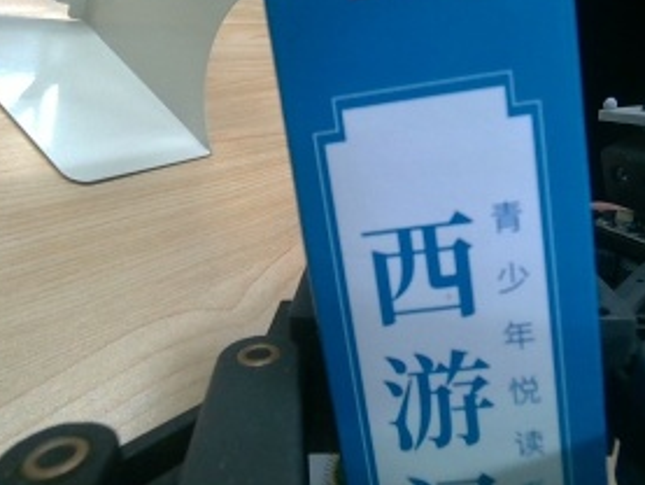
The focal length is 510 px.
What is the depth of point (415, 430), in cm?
7.0
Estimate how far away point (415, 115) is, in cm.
6.0
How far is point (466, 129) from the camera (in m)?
0.060
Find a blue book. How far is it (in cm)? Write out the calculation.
Pixel: (427, 59)
Edges: (307, 254), (590, 231)
Apparent span = sqrt((590 - 307)^2 + (254 - 231)^2) = 284 px
Physical span: about 3.5 cm
Distance = focal length * physical span / apparent span = 510 * 3.5 / 284 = 6.3 cm
